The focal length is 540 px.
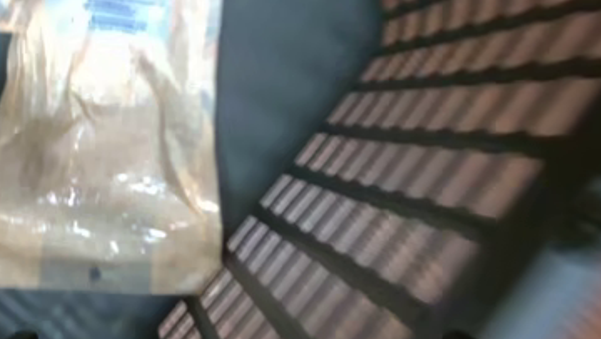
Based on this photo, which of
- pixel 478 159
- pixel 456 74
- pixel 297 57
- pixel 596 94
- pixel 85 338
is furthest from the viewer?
pixel 297 57

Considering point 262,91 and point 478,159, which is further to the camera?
point 262,91

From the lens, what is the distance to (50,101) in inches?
12.45

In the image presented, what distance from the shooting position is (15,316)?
33.1 centimetres

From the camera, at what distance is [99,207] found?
0.324m

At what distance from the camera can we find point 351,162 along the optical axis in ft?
1.019

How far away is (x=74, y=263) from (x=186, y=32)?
164 mm

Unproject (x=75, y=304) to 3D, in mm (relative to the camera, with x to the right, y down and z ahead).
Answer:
(-147, 89, 339)

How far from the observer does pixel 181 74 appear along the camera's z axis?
13.80 inches

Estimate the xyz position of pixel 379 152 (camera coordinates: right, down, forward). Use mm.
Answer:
(40, -9, 293)

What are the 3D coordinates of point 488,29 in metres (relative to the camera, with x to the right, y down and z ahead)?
(0.095, -0.072, 0.291)

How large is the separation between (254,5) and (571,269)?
0.281 meters

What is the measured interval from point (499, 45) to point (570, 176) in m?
0.108

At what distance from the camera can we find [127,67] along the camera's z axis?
0.328 metres

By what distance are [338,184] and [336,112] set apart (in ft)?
0.292

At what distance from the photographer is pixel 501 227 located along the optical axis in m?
0.187

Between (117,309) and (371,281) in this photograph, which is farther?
(117,309)

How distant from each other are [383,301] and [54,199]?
21.4cm

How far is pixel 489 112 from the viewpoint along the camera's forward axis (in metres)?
0.238

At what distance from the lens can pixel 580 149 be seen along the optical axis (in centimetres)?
18.7

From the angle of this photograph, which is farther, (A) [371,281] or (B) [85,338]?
(B) [85,338]

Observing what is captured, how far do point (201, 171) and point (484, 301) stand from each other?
223mm

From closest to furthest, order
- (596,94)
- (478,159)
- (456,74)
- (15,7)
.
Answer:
(596,94)
(478,159)
(456,74)
(15,7)
